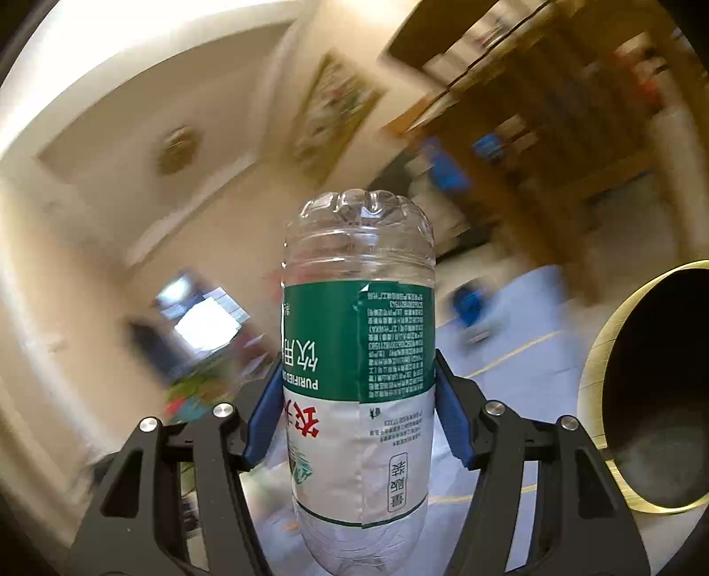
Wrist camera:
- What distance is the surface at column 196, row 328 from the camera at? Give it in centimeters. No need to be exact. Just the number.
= 314
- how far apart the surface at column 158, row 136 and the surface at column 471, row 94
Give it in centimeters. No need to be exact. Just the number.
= 293
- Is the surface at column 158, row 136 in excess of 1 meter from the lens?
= Yes.
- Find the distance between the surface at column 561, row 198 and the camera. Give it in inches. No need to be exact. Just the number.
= 20
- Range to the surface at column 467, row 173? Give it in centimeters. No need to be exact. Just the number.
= 69
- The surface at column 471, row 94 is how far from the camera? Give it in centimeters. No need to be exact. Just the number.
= 47
